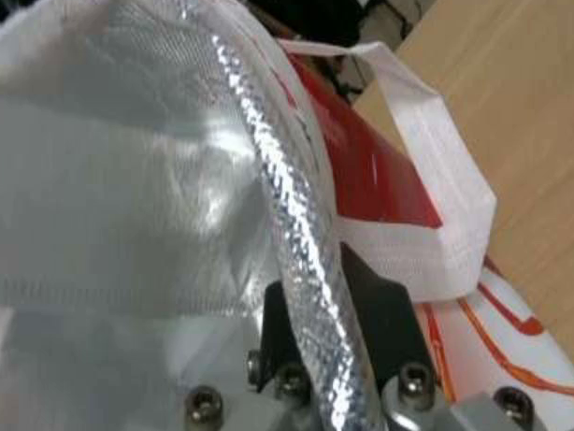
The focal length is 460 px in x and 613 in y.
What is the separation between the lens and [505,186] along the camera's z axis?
406 millimetres

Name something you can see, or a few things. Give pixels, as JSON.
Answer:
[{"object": "white strap handle", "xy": [438, 196]}]

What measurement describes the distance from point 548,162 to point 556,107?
0.04m

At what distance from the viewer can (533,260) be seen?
35.0 centimetres

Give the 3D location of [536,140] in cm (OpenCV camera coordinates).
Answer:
(21.9, -4.9, 40.1)

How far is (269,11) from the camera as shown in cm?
253.0

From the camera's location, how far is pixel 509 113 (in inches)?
17.40

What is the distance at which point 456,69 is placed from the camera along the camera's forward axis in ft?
1.78

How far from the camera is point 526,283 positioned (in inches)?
13.60

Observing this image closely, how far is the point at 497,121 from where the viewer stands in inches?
17.67

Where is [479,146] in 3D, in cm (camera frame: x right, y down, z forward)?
(19.1, -5.1, 45.4)

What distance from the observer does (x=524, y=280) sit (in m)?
0.35
